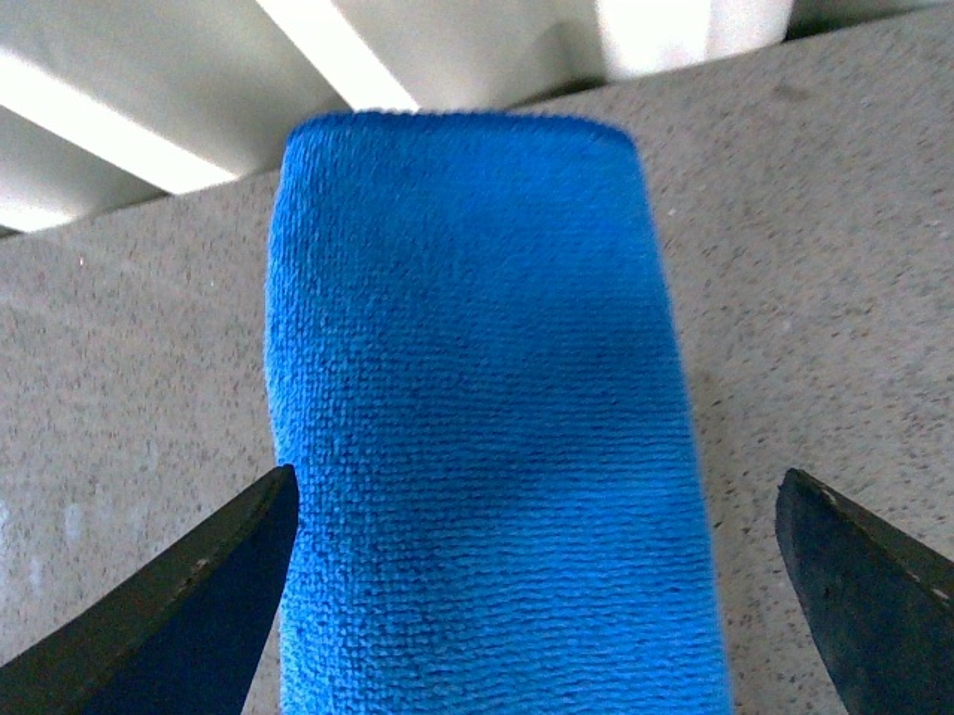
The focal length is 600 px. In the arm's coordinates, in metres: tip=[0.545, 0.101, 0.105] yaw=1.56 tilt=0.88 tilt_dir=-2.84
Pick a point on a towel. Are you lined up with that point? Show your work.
Towel: at (479, 447)
Going straight down, the gripper lands at: (570, 506)
Offset right in the image ≈ -0.019 m
Offset up in the image ≈ 0.013 m
Image right, in the arm's axes = (cos(yaw), sin(yaw)) = (cos(1.56), sin(1.56)) = (0.011, 1.000)
Image up, in the arm's axes = (-sin(yaw), cos(yaw)) = (-1.000, 0.011)
Move = offset right × image right + offset up × image up = -0.019 × (0.011, 1.000) + 0.013 × (-1.000, 0.011) = (-0.013, -0.019) m
Target = tip + move = (0.545, 0.101) + (-0.013, -0.019) = (0.532, 0.082) m
Length of the move = √((-0.013)² + (-0.019)²) = 0.023 m
Lined up (within 0.02 m)? 0.023 ≥ 0.02, so no
